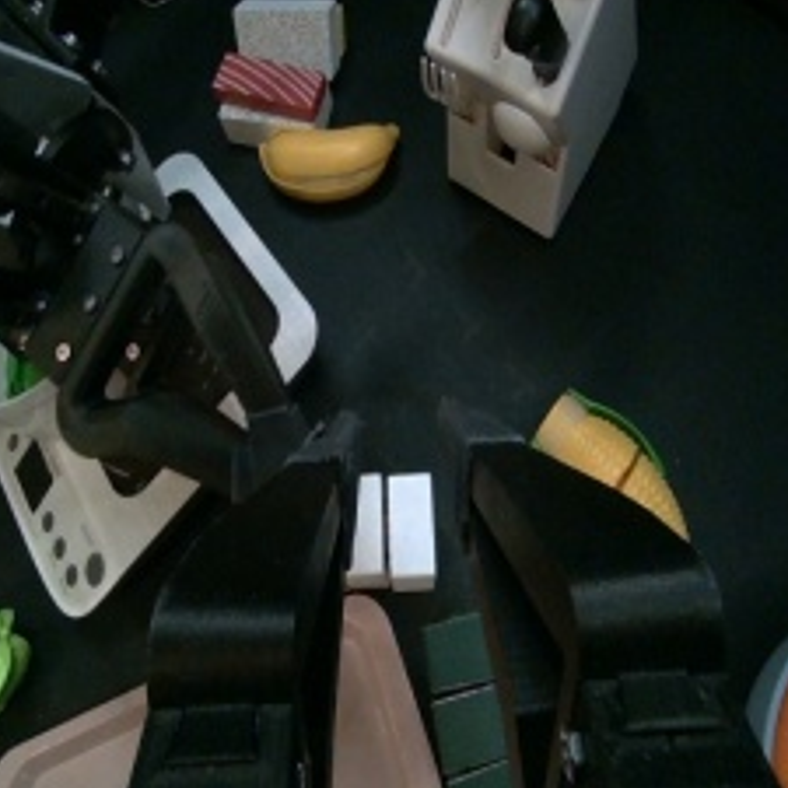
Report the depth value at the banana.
approximately 333 mm

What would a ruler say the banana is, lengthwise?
approximately 79 mm

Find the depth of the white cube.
approximately 243 mm

